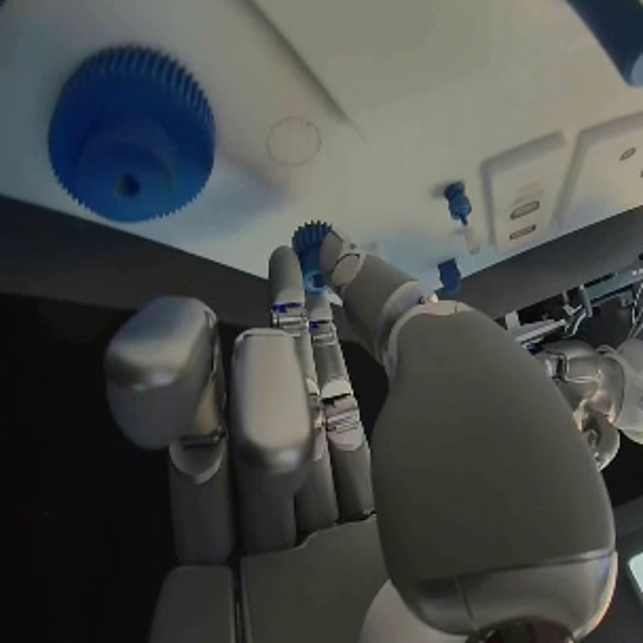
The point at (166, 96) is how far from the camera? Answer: 7 centimetres
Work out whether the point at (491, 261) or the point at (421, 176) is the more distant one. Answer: the point at (491, 261)
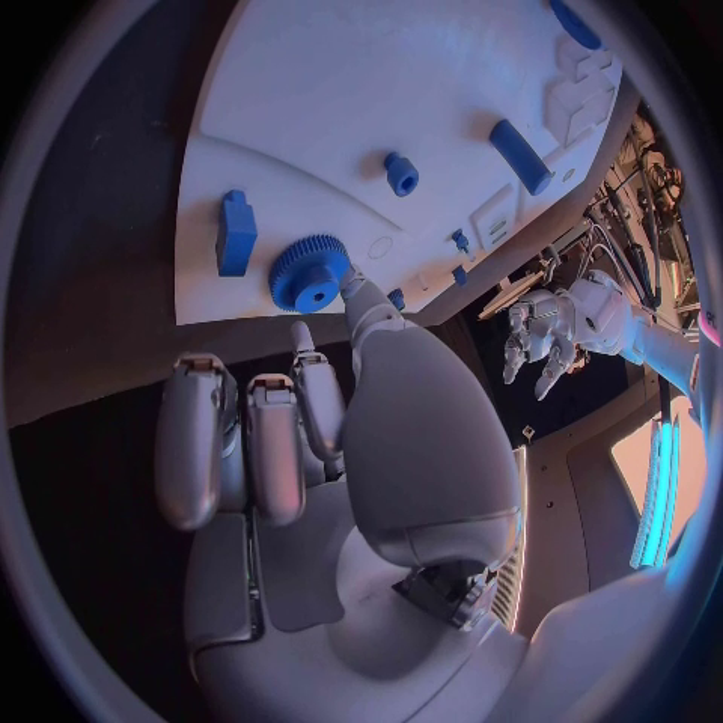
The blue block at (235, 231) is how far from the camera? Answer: 6 centimetres
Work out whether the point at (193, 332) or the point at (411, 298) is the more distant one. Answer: the point at (411, 298)
